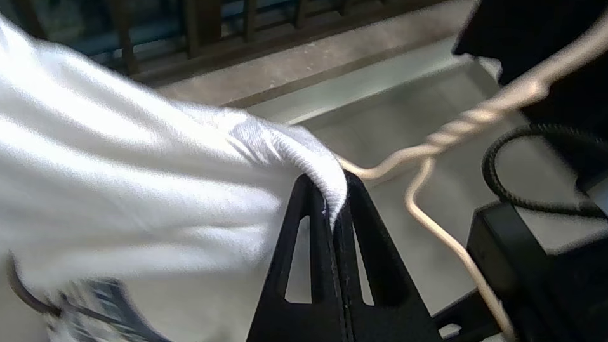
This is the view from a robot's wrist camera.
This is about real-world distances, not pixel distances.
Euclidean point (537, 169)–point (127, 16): 1.216 metres.
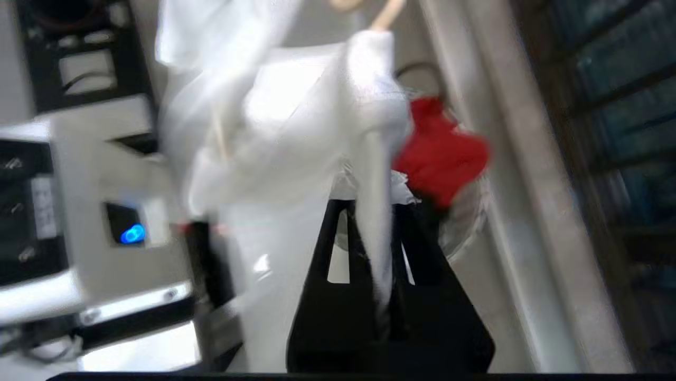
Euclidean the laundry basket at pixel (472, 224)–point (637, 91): 0.383 metres.
